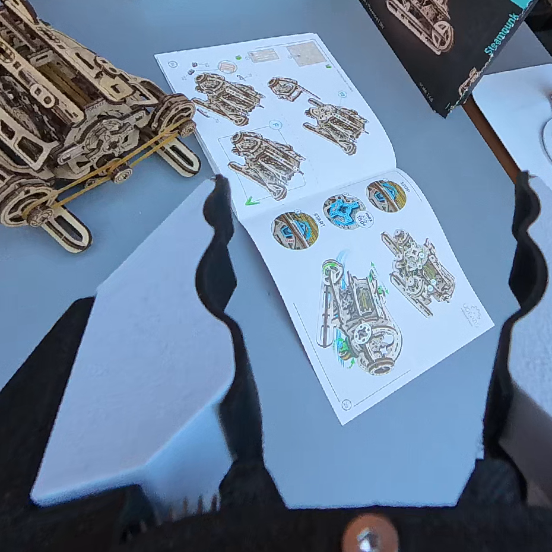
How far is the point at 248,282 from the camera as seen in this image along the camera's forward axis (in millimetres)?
328

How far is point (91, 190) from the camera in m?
0.332

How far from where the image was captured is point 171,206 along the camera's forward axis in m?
0.338

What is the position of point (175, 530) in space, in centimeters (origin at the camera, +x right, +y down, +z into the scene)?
(-0.9, 2.7, 5.9)

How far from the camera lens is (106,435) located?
0.075m

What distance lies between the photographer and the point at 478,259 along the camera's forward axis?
1.196 ft

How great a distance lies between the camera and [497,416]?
2.98 inches

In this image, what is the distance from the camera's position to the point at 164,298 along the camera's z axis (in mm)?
95

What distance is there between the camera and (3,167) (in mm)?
281

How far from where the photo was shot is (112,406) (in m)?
0.078
